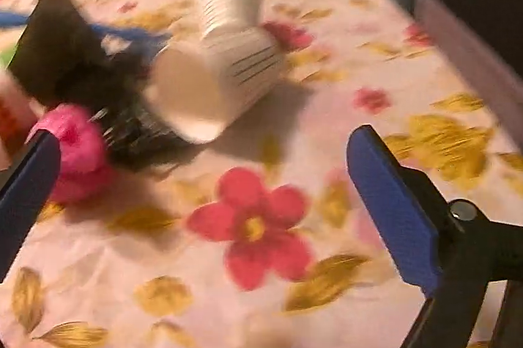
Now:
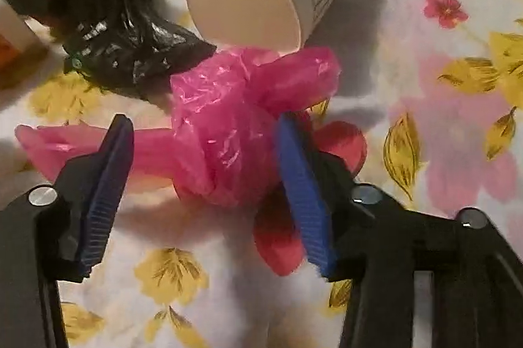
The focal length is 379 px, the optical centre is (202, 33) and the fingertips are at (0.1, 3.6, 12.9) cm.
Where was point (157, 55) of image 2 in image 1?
[144, 138]
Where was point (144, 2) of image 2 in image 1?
[134, 95]
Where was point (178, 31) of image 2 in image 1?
[161, 120]
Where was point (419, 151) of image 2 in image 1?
[349, 203]
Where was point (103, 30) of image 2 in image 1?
[102, 116]
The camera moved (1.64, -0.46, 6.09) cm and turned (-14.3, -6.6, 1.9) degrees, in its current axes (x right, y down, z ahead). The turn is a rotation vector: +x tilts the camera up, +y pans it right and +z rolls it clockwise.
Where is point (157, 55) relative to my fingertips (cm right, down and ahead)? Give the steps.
In image 1: (144, 138)
Lens distortion: small
Without the rotation = (144, 138) rotated by (14.3, 6.6, -1.9) degrees = (191, 41)
Shift in x = 191 - 157 = 34 px
Pixels from centre = 191 - 202 = -11 px
Depth = (focal length * move right - pixels from centre * move ahead) / shift = (379 * 1.64 - (-11) * 6.09) / 34 = (621.56 - (-66.99)) / 34 = 688.55 / 34 = 20.3 cm
Right of the camera = (x - centre x) * depth / focal length = (157 - 202) * 20.3 / 379 = -2.4 cm
Down from the camera = (y - centre y) * depth / focal length = (55 - 33) * 20.3 / 379 = 1.2 cm
From the fingertips = (right, down, depth) - fingertips = (-2.4, 1.2, 20.3) - (0.1, 3.6, 12.9) = (-2.5, -2.4, 7.4) cm
If I closed now, would that point be between the fingertips? no
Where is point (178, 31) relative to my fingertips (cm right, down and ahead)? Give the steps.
In image 1: (161, 120)
Lens distortion: small
Without the rotation = (161, 120) rotated by (14.3, 6.6, -1.9) degrees = (207, 24)
Shift in x = 207 - 178 = 29 px
Pixels from centre = 207 - 202 = 5 px
Depth = (focal length * move right - pixels from centre * move ahead) / shift = (379 * 1.64 - 5 * 6.09) / 29 = (621.56 - 30.45) / 29 = 591.11 / 29 = 20.4 cm
Right of the camera = (x - centre x) * depth / focal length = (178 - 202) * 20.4 / 379 = -1.3 cm
Down from the camera = (y - centre y) * depth / focal length = (31 - 33) * 20.4 / 379 = -0.1 cm
From the fingertips = (right, down, depth) - fingertips = (-1.3, -0.1, 20.4) - (0.1, 3.6, 12.9) = (-1.4, -3.7, 7.5) cm
If I closed now, would that point be between the fingertips? no
